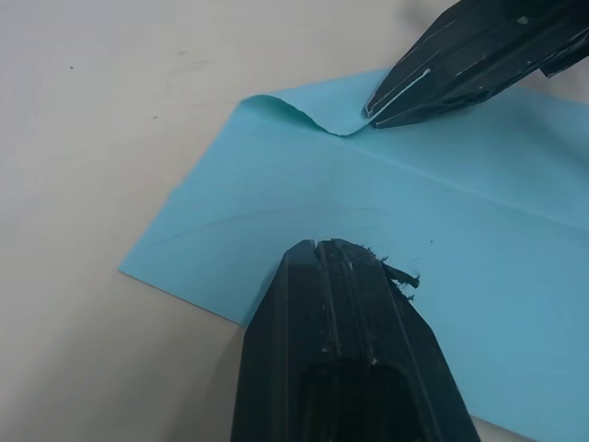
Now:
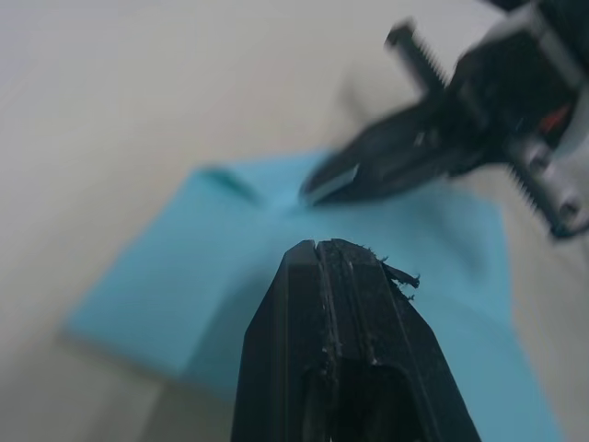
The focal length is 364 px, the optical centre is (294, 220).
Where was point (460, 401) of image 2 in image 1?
on the gripper
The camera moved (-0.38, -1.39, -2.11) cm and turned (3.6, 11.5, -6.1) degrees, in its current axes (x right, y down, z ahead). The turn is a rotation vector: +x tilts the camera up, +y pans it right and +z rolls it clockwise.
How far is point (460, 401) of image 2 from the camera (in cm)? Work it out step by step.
Same point in image 1: it moves with the camera, so can't triangulate
Depth: about 5.6 cm
